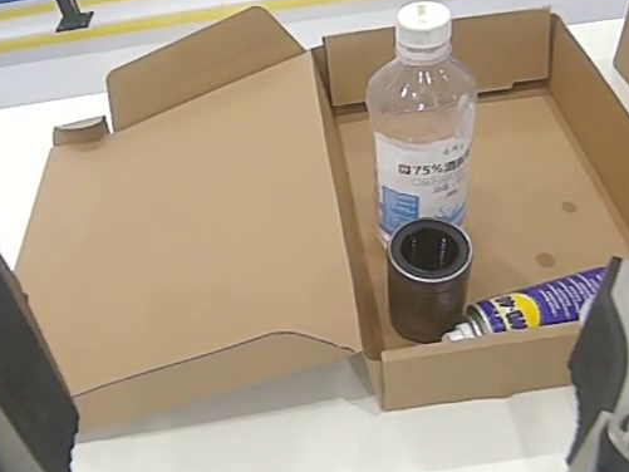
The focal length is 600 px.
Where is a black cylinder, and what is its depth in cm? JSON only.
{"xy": [431, 255], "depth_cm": 38.6}
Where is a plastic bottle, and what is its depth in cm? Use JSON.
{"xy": [419, 98], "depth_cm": 34.3}
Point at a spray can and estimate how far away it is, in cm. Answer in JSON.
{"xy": [554, 300], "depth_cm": 35.7}
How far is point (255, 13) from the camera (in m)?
0.516
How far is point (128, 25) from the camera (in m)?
2.375
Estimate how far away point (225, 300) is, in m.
0.381
